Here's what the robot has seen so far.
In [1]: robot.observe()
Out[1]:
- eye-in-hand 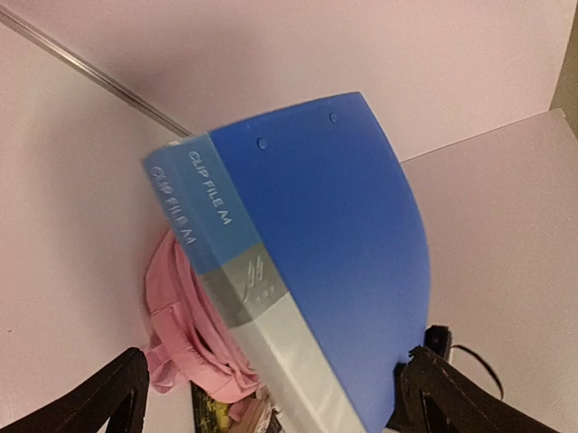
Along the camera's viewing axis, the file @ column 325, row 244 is 23.5 centimeters out.
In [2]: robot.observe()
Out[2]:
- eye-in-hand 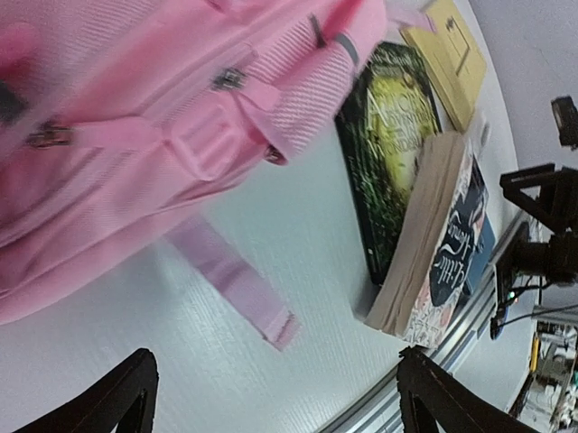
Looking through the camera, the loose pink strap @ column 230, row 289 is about 18.9 centimeters away.
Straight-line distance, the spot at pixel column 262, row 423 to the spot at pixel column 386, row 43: 36.0 centimeters.
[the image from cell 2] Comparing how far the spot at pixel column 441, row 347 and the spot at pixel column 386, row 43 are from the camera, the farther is the spot at pixel column 441, row 347.
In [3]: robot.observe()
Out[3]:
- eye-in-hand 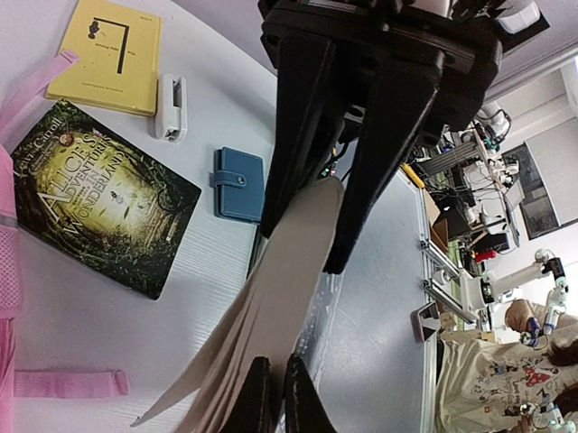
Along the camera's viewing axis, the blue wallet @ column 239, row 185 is 41.7 centimeters out.
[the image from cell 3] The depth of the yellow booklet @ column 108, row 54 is 34.2 centimeters.
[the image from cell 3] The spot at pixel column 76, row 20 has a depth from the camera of 31.9 centimeters.
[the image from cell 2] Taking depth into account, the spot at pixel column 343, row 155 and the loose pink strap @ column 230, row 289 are 13.6 centimeters apart.
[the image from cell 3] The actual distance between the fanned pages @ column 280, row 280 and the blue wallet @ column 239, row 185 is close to 32.4 centimeters.
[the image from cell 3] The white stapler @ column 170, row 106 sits 37.3 centimeters from the camera.
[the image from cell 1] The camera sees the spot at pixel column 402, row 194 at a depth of 31.9 centimeters.
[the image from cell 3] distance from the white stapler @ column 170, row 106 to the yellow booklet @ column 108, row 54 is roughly 12.5 centimeters
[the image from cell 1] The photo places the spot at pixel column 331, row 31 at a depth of 44.8 centimeters.
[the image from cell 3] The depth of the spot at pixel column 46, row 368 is 20.2 centimeters.
